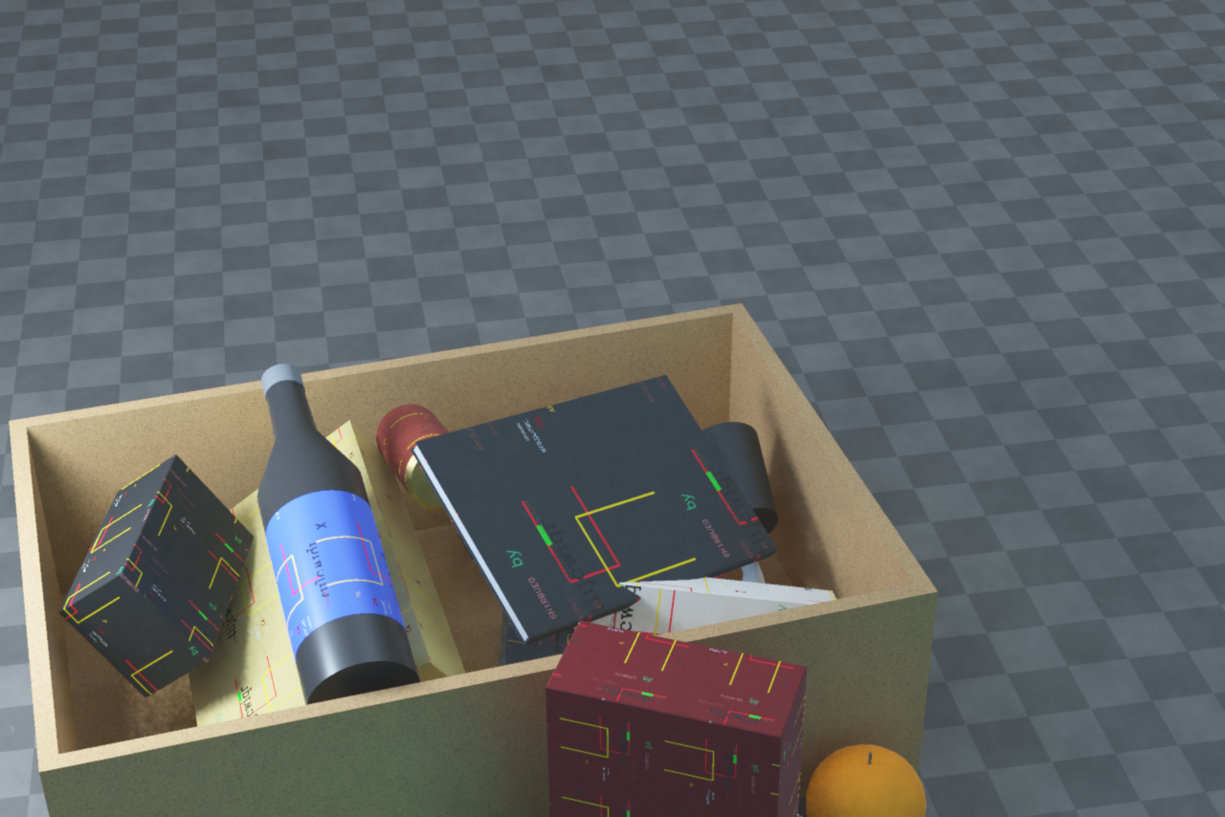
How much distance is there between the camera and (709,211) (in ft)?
7.17

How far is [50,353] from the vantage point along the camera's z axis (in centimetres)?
195.6

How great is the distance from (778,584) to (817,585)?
0.07 meters

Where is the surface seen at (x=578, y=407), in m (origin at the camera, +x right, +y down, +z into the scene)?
(-0.026, -0.001, 1.517)

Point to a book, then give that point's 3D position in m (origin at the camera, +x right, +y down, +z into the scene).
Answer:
(590,504), at (-0.016, 0.070, 1.466)

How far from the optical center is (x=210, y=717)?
1.45 m

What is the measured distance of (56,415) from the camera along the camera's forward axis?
156.3 cm

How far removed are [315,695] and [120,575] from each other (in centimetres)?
18.4

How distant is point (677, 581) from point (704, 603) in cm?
3.1

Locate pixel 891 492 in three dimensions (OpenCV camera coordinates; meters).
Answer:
(0.244, 0.073, 1.760)

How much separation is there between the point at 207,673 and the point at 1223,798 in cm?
74.4

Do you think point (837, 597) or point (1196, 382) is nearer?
point (837, 597)

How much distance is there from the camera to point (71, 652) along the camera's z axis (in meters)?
1.58

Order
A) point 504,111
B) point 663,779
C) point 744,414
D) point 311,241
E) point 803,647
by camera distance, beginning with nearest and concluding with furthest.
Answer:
1. point 663,779
2. point 803,647
3. point 744,414
4. point 311,241
5. point 504,111

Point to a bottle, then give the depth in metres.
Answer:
[327,557], 1.350 metres

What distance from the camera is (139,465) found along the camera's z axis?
1.60 m

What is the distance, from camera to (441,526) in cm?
171.8

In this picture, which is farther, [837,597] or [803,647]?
[837,597]

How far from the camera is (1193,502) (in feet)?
5.72
